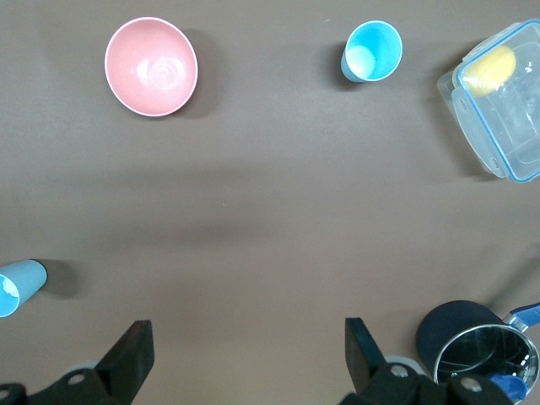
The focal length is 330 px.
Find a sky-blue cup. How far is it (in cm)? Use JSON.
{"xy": [374, 48], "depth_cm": 49.1}
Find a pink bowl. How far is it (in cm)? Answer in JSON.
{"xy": [150, 59], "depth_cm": 49.6}
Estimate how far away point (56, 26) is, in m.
0.50
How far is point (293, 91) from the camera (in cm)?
52.1
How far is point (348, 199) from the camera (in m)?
0.56
